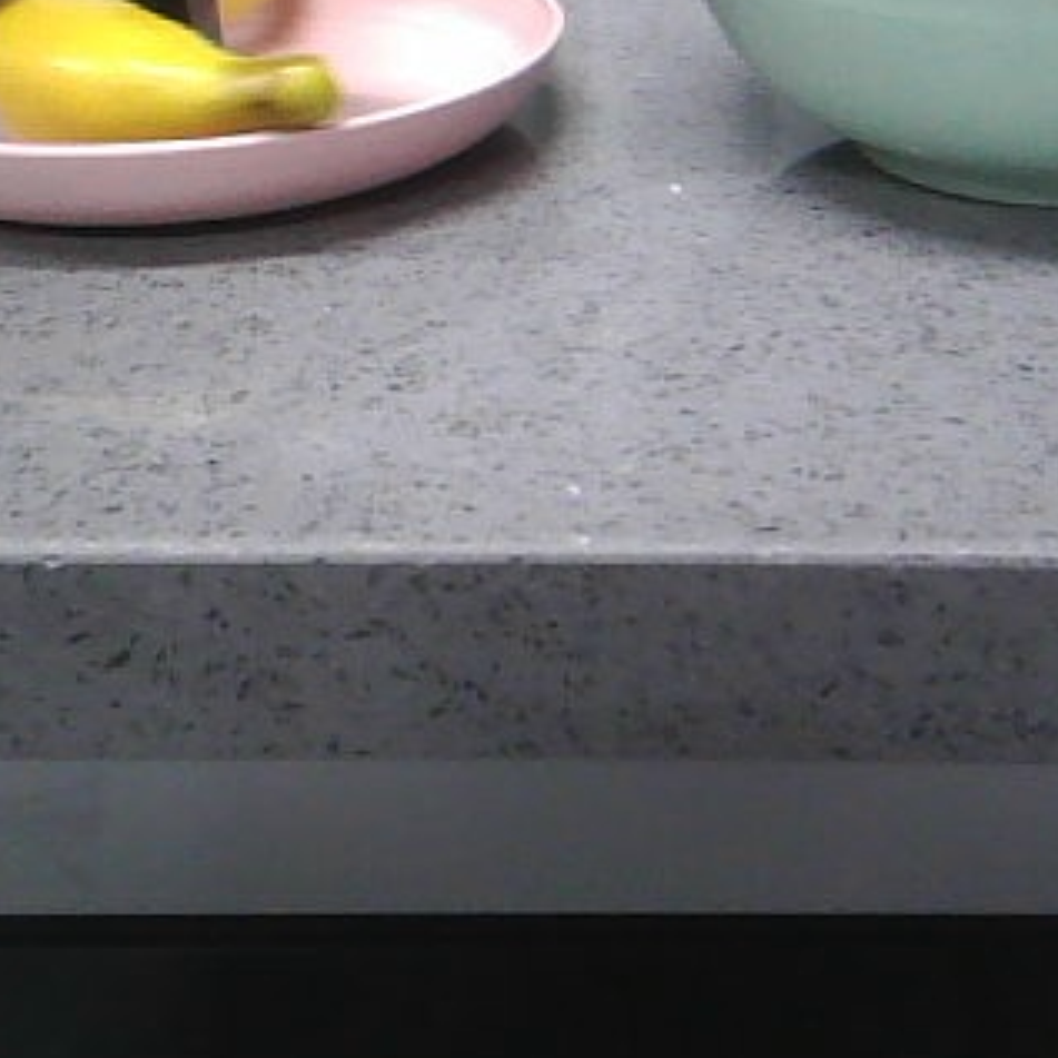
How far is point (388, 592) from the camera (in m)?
0.252
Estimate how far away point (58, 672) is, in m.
0.259
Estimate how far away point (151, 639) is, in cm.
25.6
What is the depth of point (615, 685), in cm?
25.9
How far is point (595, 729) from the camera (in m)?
0.262
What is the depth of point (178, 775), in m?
0.291
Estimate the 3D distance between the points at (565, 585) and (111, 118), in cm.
15.4
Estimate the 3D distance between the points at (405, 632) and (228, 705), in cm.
3.2
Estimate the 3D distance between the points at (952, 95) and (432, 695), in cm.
15.9
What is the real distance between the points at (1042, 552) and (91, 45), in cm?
22.0
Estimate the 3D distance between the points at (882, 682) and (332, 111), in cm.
16.3
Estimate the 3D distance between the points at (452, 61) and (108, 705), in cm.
25.1
